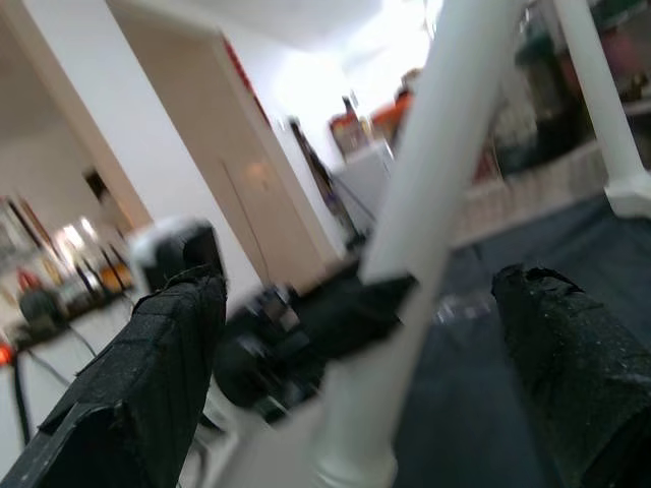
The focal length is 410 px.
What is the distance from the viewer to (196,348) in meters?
0.083

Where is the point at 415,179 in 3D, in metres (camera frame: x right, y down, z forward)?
(0.040, -0.027, 0.184)

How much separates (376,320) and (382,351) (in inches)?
1.05

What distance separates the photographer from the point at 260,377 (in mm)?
172

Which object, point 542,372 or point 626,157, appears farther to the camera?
point 626,157

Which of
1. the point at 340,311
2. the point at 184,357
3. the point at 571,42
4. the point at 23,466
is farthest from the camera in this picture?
the point at 571,42

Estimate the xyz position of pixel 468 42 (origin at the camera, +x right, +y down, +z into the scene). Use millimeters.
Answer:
(62, -86, 179)

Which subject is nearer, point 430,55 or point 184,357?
point 184,357

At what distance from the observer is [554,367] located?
0.077m

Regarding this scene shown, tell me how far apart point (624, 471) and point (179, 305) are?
0.078 metres

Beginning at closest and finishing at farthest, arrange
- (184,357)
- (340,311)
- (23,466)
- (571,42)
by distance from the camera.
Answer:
(23,466) → (184,357) → (340,311) → (571,42)

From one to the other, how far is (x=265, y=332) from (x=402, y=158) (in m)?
0.101

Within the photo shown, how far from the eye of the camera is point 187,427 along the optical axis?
7.7 centimetres

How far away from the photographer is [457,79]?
0.591 ft

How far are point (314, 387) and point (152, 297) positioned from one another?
11.0cm

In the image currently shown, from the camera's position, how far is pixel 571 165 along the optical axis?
36.08 inches

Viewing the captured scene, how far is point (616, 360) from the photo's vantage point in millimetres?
64

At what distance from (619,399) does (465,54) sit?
0.158 metres

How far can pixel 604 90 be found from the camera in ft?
1.570

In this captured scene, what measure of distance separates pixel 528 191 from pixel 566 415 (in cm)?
98.7

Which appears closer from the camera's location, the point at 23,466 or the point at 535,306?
the point at 23,466

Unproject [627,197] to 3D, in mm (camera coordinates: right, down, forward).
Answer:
(382, -55, 525)

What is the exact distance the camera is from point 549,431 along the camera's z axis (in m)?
0.080
